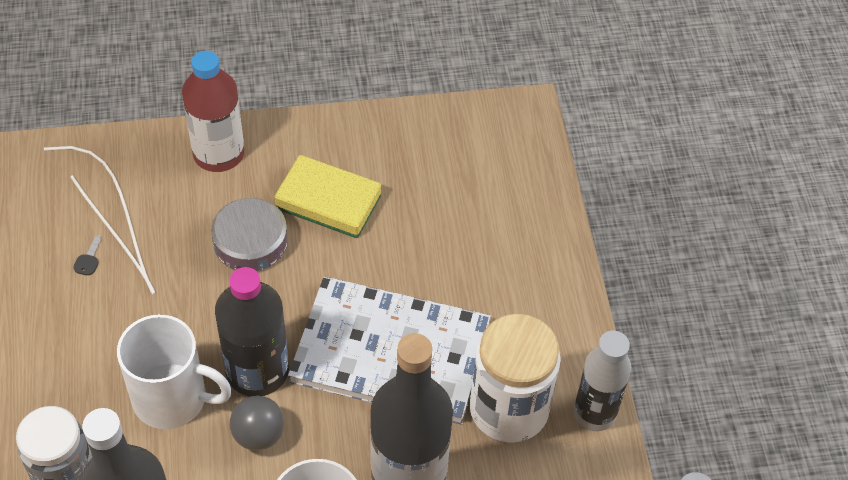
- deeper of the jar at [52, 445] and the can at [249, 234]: The can
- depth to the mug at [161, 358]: 1.51 meters
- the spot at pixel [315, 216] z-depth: 1.62 meters
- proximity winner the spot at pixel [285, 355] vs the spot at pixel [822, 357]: The spot at pixel [285, 355]
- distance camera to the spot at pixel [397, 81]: 2.56 meters
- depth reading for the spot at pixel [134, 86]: 2.53 meters
